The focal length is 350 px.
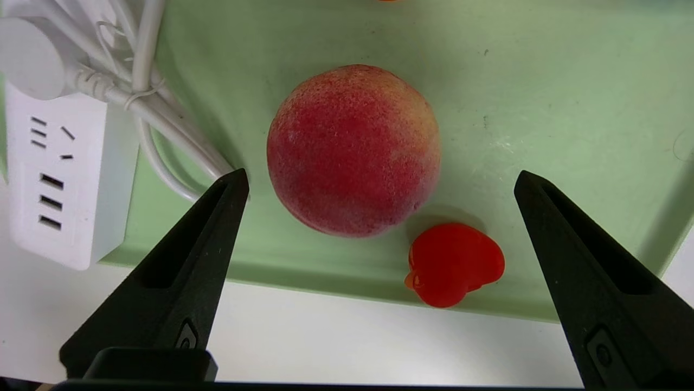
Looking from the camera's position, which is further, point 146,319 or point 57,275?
point 57,275

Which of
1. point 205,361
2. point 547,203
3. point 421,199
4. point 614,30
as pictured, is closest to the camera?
point 205,361

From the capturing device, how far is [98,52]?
155 millimetres

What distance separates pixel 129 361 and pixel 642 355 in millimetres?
96

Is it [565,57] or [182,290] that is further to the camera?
[565,57]

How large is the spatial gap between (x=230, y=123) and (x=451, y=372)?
0.224 m

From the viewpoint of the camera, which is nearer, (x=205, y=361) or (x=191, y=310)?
(x=205, y=361)

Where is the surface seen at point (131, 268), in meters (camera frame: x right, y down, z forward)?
(-0.155, 0.048, 0.248)

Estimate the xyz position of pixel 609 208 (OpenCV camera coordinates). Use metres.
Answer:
(0.143, 0.005, 0.193)

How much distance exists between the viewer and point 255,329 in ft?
0.836

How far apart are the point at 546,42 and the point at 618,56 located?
3.4 centimetres

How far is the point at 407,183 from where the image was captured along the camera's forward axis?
0.127 m

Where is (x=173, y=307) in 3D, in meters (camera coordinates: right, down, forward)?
(-0.037, 0.022, 0.074)

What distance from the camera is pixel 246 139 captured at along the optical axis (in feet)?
0.652

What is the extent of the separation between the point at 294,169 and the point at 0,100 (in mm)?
201

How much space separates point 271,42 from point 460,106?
101 millimetres

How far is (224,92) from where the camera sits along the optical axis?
0.190 meters

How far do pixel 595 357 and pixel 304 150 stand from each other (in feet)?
0.338

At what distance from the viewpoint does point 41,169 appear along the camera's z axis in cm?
18.6

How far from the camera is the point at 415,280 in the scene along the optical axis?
19.1cm

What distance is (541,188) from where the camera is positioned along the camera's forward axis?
0.111 metres

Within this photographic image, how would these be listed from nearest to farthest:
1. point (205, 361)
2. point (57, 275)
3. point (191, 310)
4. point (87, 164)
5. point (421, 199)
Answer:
point (205, 361) < point (191, 310) < point (421, 199) < point (87, 164) < point (57, 275)

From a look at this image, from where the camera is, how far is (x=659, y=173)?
0.183 metres
